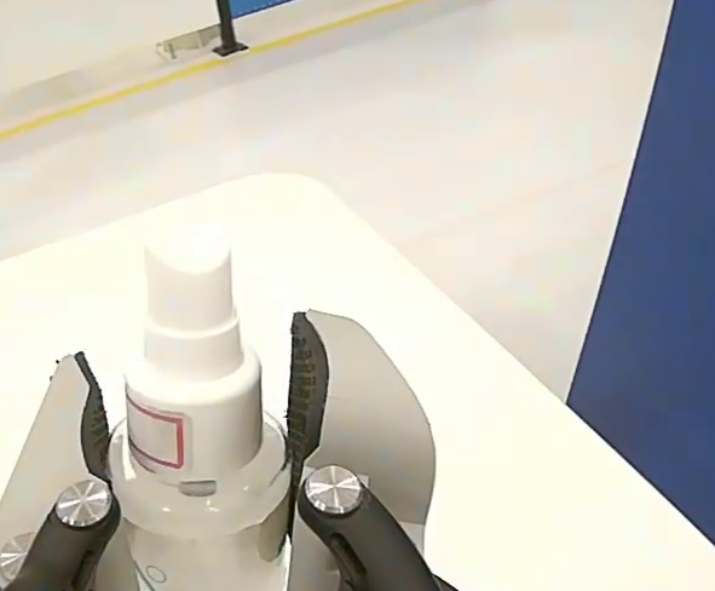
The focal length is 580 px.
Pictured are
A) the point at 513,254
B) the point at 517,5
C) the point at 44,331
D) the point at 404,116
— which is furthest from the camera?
the point at 517,5

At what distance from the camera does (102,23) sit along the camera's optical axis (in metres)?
2.46

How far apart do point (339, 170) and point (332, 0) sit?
5.153 ft

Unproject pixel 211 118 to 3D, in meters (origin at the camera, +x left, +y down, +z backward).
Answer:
(0.577, -0.649, -2.193)

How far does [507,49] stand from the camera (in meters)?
2.42

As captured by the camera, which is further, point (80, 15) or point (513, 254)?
point (80, 15)

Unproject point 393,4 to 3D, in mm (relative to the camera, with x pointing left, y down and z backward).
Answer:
(-140, -1405, -3023)

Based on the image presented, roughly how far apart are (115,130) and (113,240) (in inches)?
82.53

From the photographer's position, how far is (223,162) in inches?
74.83

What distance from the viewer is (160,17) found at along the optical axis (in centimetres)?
257.4

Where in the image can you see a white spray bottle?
(188, 411)

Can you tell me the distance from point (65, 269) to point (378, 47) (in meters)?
2.46

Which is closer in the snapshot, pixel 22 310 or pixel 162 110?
pixel 22 310

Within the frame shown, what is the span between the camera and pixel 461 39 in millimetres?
2556

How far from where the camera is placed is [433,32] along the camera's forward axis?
264.4 cm

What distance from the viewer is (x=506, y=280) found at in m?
1.37

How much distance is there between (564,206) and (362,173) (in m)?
0.56

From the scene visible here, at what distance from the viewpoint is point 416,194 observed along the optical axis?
65.55 inches
